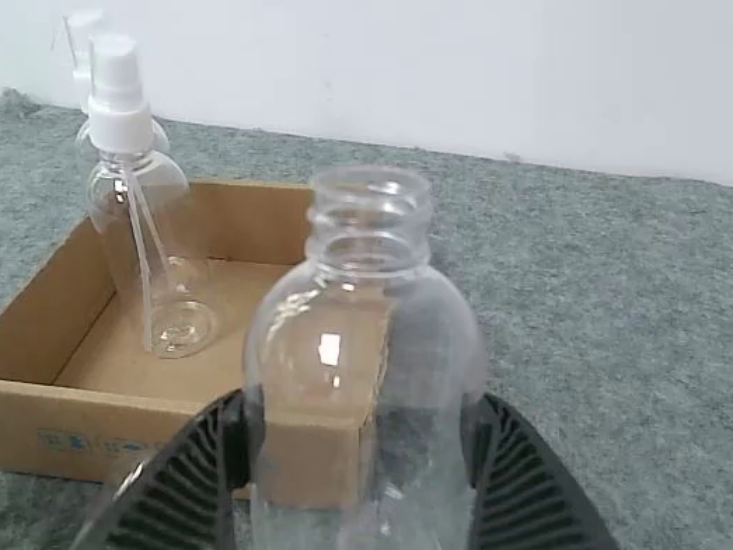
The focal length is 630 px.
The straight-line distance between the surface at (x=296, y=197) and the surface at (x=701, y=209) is 12.7 inches.
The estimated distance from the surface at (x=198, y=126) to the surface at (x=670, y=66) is 16.5 inches.
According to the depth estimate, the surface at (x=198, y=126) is 24.3 inches from the camera.
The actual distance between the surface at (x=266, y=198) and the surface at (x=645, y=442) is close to 10.4 inches.
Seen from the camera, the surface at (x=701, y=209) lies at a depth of 19.5 inches.
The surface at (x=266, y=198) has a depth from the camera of 16.0 inches.
